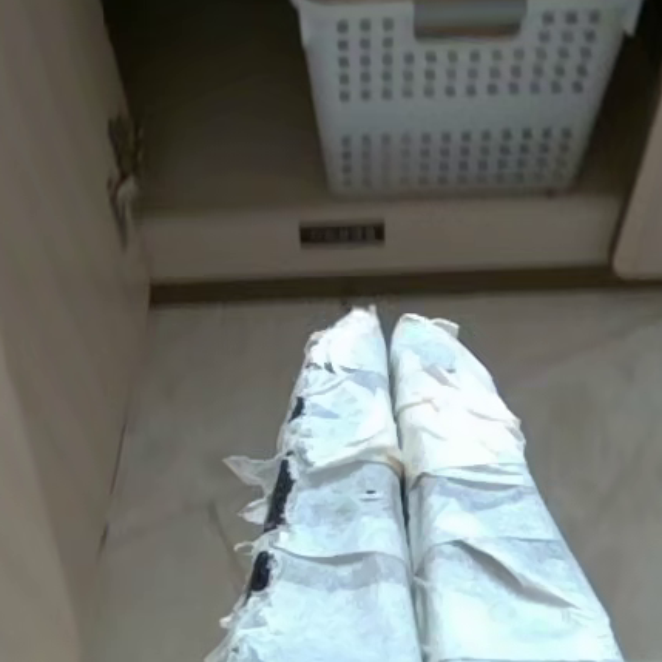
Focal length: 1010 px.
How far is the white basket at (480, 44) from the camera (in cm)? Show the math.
True span ~ 24.7 cm
Endpoints: (310, 80), (639, 11)
Apparent span = sqrt((639 - 310)**2 + (80 - 11)**2) = 336 px
Distance from the camera = focal length * true span / apparent span = 1010 * 24.7 / 336 = 74.2 cm
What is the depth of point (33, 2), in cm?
59.9
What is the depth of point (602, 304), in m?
0.911
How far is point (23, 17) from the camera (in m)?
0.589
